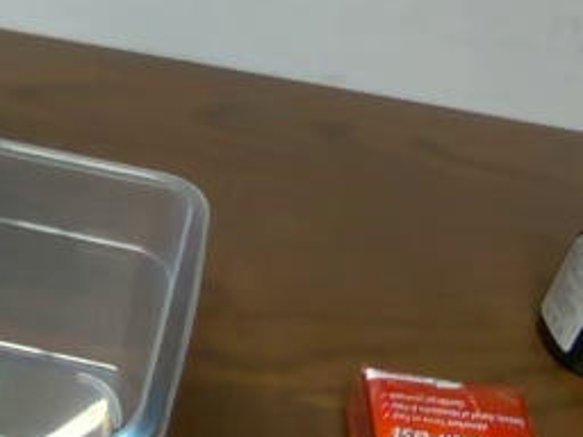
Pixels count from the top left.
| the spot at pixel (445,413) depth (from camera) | 29.2 centimeters |
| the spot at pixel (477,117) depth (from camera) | 63.2 centimeters |
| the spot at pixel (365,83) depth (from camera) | 61.7 centimeters |
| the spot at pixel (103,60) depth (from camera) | 56.7 centimeters |
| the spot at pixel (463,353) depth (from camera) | 38.1 centimeters |
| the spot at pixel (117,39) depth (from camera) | 58.4 centimeters |
